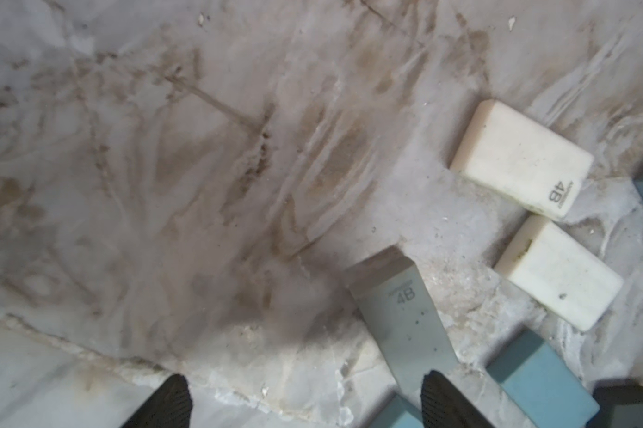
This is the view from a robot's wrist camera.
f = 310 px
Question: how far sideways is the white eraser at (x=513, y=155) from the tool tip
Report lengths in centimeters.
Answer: 6.9 centimeters right

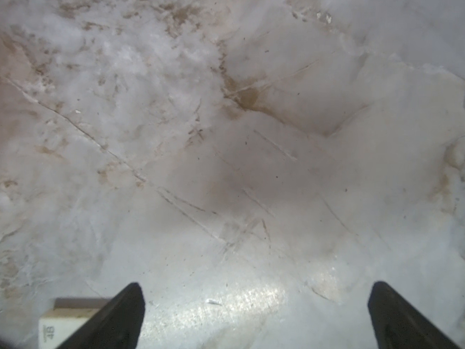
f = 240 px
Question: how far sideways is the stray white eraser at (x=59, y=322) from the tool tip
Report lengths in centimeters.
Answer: 11.6 centimeters left

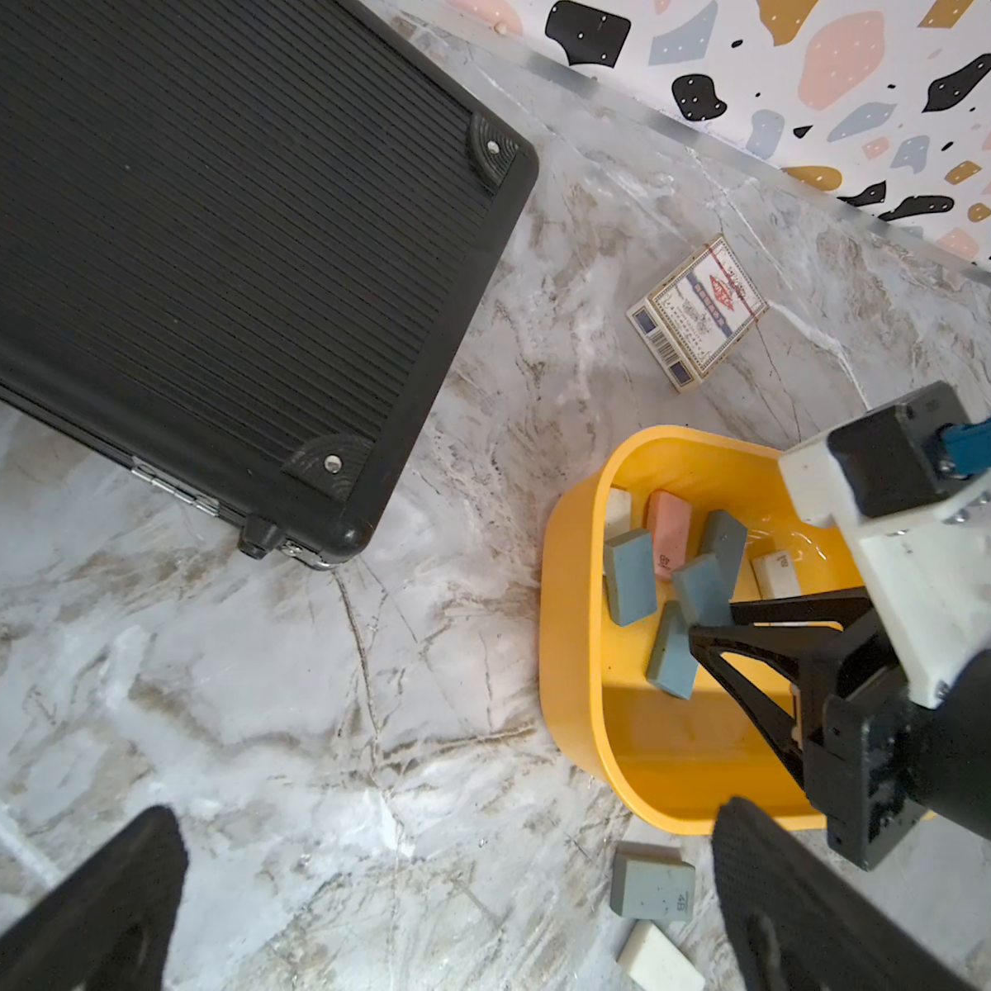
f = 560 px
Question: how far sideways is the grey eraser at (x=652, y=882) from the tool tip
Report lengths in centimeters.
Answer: 10.1 centimeters right

